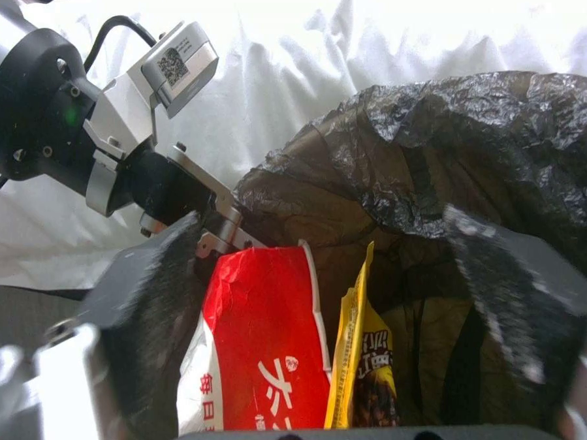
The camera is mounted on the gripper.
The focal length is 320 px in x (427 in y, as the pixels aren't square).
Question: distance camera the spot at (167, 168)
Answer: 0.197 m.

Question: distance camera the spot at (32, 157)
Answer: 0.172 m.

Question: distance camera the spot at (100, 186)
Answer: 0.184 m.

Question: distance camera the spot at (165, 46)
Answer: 0.179 m.

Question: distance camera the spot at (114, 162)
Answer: 0.178 m.

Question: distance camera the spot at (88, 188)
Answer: 0.186 m.

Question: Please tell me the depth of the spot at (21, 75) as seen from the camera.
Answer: 0.154 m.

